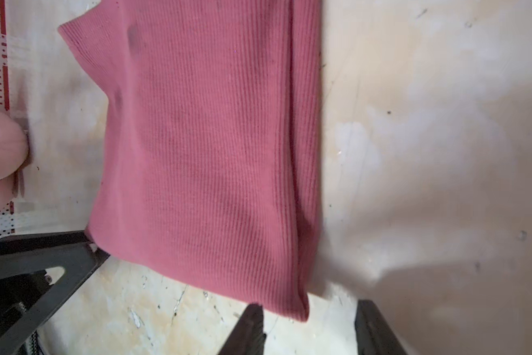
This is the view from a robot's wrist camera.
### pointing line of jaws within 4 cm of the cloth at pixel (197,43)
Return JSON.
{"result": false}

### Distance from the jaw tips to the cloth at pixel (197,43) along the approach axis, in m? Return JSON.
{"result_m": 0.068}

